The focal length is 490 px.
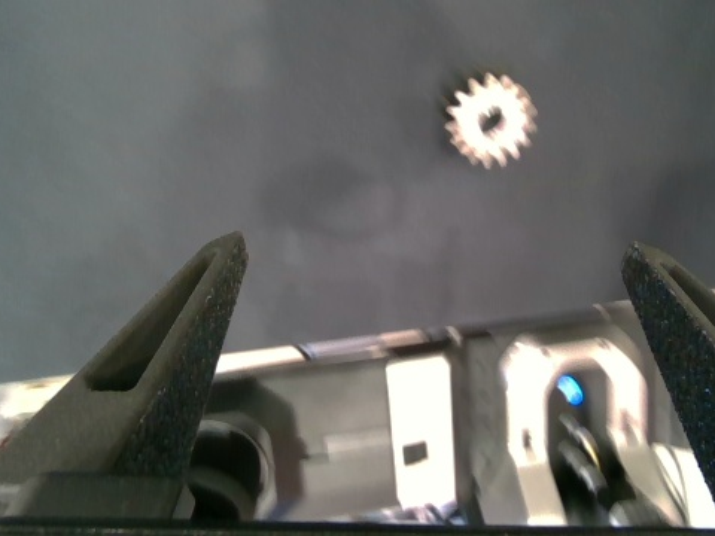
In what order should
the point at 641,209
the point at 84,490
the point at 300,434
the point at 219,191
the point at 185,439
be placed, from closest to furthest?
the point at 84,490, the point at 185,439, the point at 219,191, the point at 641,209, the point at 300,434

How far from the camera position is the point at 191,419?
0.092 m

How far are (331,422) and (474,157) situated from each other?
0.273 m

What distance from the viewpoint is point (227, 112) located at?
24.1 centimetres

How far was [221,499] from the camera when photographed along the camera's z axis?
0.335 metres

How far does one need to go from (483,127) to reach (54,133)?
0.677ft

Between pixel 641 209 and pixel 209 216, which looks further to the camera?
pixel 641 209

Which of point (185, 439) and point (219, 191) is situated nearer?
point (185, 439)

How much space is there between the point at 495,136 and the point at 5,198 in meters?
0.248

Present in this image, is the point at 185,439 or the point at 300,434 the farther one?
the point at 300,434

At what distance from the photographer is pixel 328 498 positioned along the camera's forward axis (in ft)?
1.431

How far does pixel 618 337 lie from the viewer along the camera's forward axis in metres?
0.442

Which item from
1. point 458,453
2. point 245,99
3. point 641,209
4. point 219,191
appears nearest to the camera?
point 245,99

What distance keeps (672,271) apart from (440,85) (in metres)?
0.170

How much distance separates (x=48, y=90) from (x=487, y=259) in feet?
0.823

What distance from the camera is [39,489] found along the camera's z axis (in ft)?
0.208

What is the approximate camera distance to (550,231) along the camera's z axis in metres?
0.303

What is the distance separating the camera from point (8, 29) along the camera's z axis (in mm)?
212

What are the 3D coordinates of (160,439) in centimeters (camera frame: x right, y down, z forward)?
(-3.1, 2.7, 7.9)

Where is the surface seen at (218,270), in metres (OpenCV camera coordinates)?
(-0.030, 0.001, 0.108)

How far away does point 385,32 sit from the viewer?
0.225m

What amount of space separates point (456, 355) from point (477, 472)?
128 millimetres

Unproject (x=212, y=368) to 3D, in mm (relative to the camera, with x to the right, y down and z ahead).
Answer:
(-30, 21, 104)
